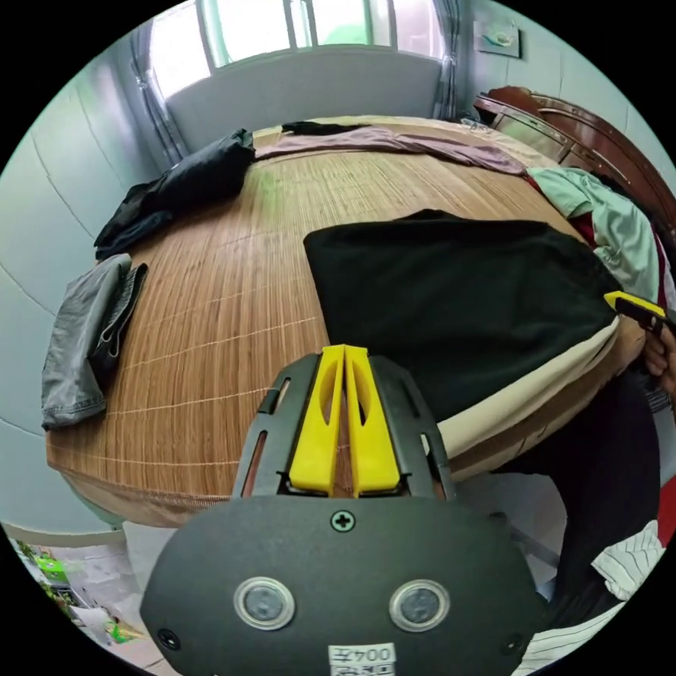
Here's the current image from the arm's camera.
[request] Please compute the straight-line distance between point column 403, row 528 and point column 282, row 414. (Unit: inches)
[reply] Approx. 2.3 in
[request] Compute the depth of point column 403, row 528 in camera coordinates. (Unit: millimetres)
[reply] Approx. 40 mm
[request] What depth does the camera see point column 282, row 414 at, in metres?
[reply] Approx. 0.079 m
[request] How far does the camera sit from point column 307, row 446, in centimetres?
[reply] Approx. 6.8 cm
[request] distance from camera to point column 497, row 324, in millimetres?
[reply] Approx. 195 mm
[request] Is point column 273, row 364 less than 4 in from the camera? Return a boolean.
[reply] False
